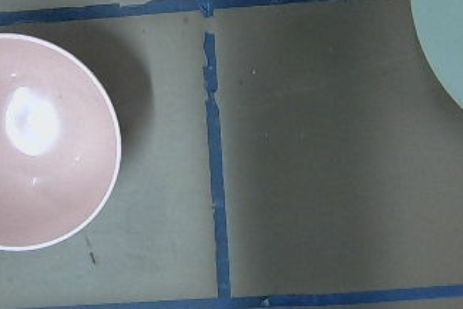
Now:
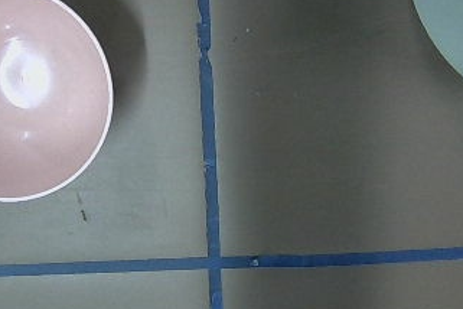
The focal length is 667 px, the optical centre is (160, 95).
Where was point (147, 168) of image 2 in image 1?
[156, 210]
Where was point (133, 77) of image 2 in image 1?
[140, 121]
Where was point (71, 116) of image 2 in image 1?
[78, 161]
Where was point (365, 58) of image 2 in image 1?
[372, 97]
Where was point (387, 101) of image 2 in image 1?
[395, 140]
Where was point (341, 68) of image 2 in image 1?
[348, 108]
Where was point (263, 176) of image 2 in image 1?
[272, 217]
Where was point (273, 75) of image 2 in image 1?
[280, 116]
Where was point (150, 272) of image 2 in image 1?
out of view
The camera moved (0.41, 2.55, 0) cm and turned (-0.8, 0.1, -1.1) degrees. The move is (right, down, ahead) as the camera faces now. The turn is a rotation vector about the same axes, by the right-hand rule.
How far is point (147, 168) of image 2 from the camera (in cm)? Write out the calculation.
In image 1: (156, 210)
Lens distortion: small
With the camera's turn undone = (156, 210) rotated by (0.8, -0.1, 1.1) degrees = (153, 200)
Disparity in y = 200 - 168 = 32 px
Pixels from centre = 200 - 95 = 105 px
Depth = (focal length * move down - pixels from centre * move ahead) / disparity = (667 * 2.55 - 105 * 0) / 32 = (1700.85 - 0) / 32 = 1700.85 / 32 = 53.2 cm
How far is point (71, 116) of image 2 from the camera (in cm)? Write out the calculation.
In image 1: (78, 161)
Lens distortion: small
With the camera's turn undone = (78, 161) rotated by (0.8, -0.1, 1.1) degrees = (76, 150)
Disparity in y = 150 - 116 = 34 px
Pixels from centre = 150 - 95 = 55 px
Depth = (focal length * move down - pixels from centre * move ahead) / disparity = (667 * 2.55 - 55 * 0) / 34 = (1700.85 - 0) / 34 = 1700.85 / 34 = 50.0 cm
